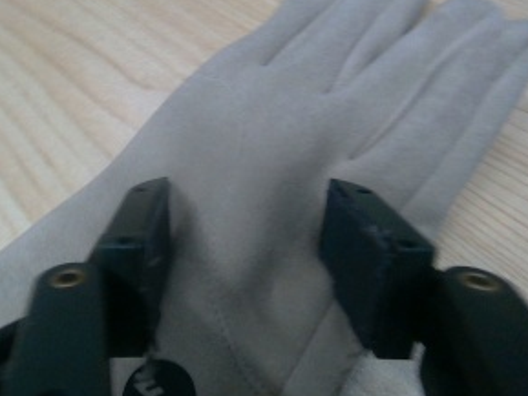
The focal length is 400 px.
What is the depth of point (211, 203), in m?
0.098
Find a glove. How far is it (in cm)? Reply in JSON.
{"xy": [349, 97], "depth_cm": 11.8}
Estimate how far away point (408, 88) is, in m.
0.121
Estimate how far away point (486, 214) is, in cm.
11.8
